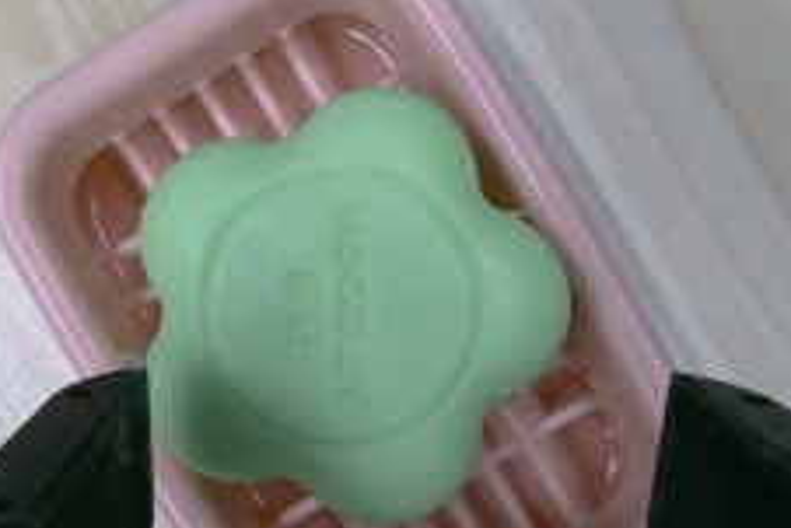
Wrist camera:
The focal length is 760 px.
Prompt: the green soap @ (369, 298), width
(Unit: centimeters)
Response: 5.8 cm.

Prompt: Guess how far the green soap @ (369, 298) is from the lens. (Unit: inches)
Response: 4.1 in.

